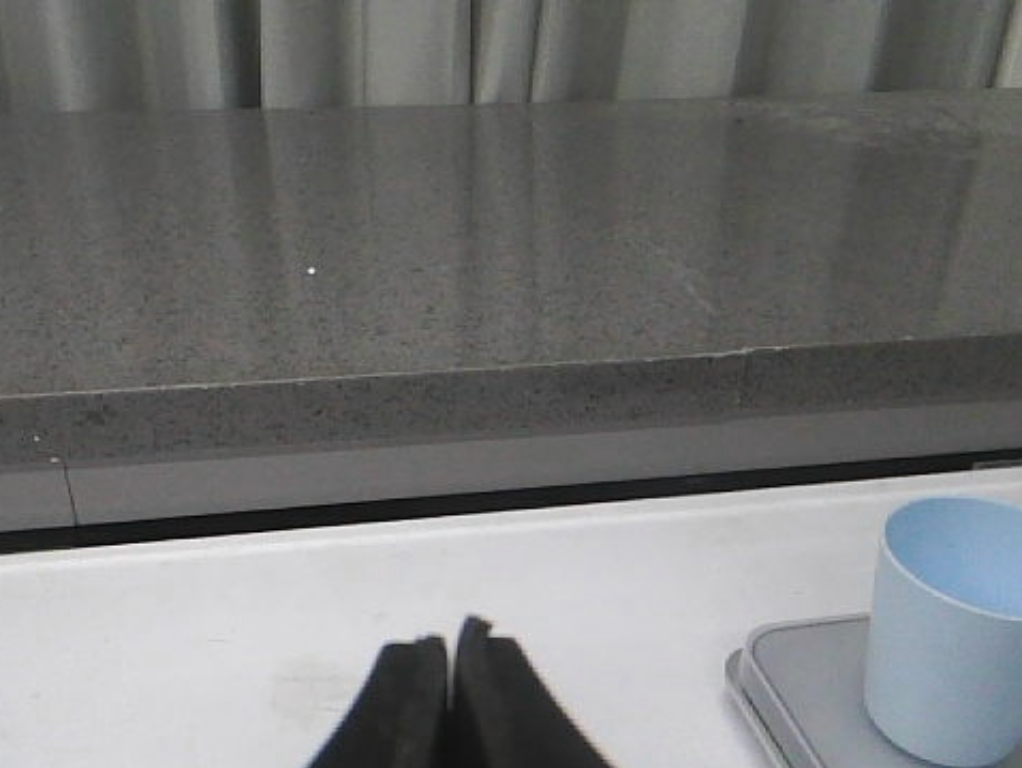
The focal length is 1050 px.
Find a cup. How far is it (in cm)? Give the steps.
Pixel: (933, 662)
Endpoints: (954, 767), (1007, 502)
Size in pixels = √((1007 - 954)² + (767 - 502)²) = 270 px
Real size ≈ 10.1 cm
Depth = focal length · real size / size in pixels = 1050 · 10.1 / 270 = 39.3 cm
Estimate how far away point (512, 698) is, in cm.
10.4
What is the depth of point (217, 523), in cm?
59.1
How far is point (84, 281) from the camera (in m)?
0.66
